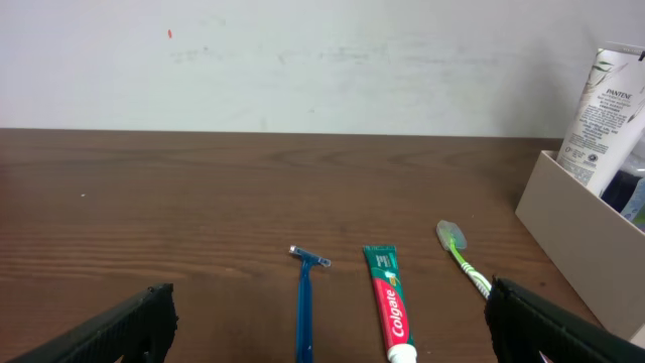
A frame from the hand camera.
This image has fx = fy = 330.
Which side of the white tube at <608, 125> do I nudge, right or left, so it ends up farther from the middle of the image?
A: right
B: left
B: left
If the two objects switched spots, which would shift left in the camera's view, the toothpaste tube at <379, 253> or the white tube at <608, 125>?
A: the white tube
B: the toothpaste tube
A: the white tube
